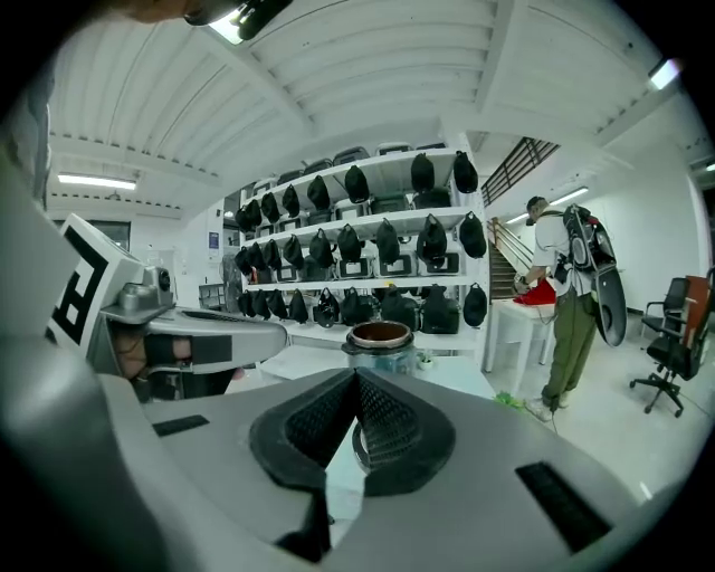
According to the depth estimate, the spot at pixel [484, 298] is eight hundred fifteen millimetres from the camera.
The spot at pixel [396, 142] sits one thousand sixty millimetres from the camera.
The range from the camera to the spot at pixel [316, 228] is one thousand one hundred fifty-nine millimetres.
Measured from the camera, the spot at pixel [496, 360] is one thousand four hundred twenty-one millimetres away.
